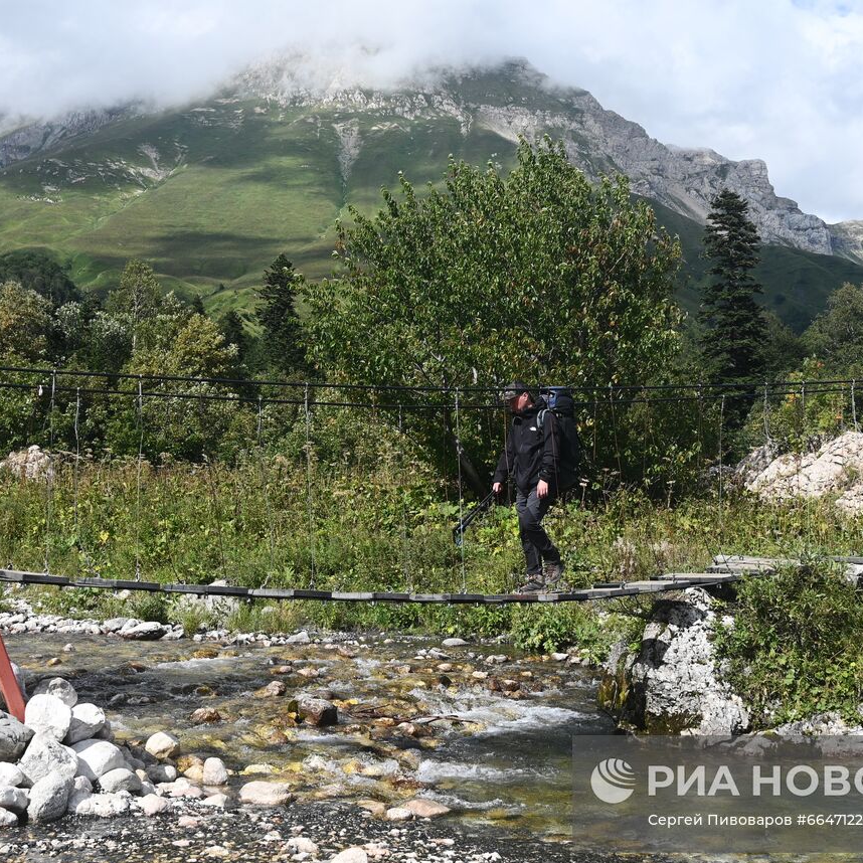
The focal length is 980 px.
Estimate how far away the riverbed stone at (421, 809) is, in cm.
737.9
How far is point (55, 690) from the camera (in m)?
8.289
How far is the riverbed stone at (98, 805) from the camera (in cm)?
696.5
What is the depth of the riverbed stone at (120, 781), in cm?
728.1
